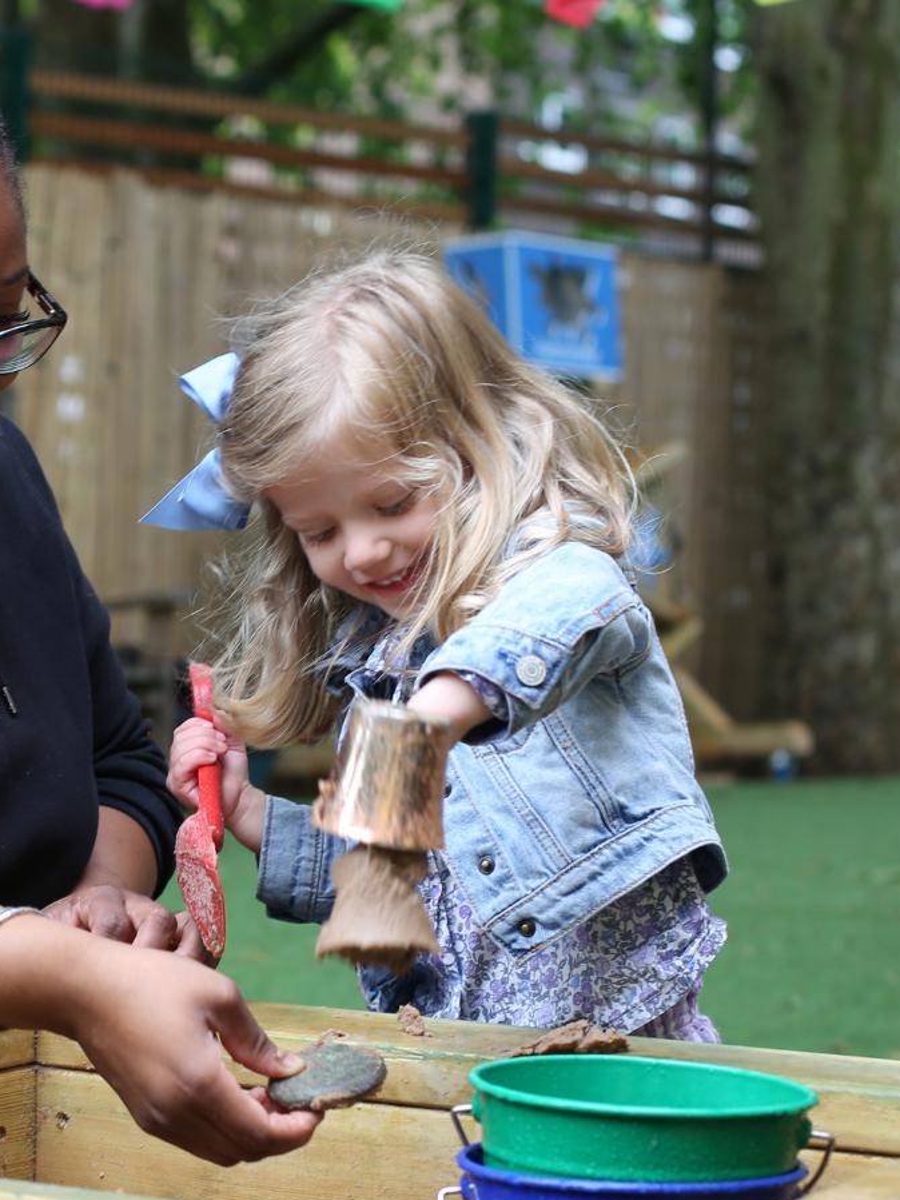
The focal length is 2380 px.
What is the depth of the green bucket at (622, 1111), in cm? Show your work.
Edges: (470, 1105), (816, 1105)
Actual size ≈ 24.3 cm
Size in pixels = 816 − 470 = 346 px
Distance from the camera = focal length × actual size ÷ size in pixels = 2380 × 24.3 ÷ 346 = 167.2 cm
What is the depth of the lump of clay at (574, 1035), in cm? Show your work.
Edges: (510, 1050), (629, 1047)
Actual size ≈ 10.2 cm
Size in pixels = √((629 − 510)² + (1050 − 1047)²) = 119 px
Distance from the camera = focal length × actual size ÷ size in pixels = 2380 × 10.2 ÷ 119 = 204.0 cm
